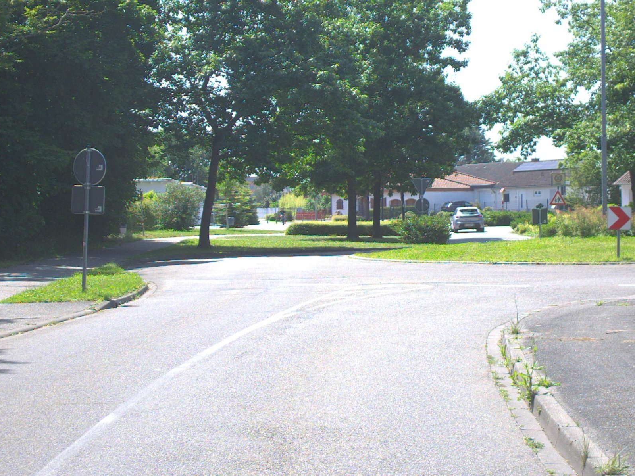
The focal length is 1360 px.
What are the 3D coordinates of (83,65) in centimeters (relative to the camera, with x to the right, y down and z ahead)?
(-644, -472, 3731)

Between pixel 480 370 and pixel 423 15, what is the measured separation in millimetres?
48296

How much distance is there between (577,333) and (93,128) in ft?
82.9

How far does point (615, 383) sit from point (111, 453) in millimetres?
4384

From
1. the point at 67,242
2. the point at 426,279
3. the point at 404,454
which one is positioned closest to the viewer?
the point at 404,454

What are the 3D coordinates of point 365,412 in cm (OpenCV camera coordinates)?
(37, 131, 1029)

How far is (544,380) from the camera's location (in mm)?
11154

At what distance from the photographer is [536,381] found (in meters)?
11.3

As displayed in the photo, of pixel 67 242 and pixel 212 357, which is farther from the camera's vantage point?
pixel 67 242

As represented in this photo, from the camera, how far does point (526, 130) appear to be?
62.3 meters

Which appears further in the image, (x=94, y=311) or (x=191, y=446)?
(x=94, y=311)

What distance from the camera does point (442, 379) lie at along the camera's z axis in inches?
486

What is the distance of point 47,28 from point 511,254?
45.2ft

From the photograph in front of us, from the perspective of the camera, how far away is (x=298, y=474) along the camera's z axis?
7.93m

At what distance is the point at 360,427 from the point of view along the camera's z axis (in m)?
9.58

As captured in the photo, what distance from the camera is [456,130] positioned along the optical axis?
191 ft

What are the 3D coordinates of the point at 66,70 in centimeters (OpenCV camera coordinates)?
(-705, -468, 3814)

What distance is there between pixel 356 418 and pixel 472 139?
49719 mm

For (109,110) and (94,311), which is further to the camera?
(109,110)

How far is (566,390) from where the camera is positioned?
35.3 feet

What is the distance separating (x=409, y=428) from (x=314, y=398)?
1542 millimetres

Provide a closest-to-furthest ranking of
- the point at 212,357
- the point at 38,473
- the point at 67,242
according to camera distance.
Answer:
the point at 38,473 → the point at 212,357 → the point at 67,242

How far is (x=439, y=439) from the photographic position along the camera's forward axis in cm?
923
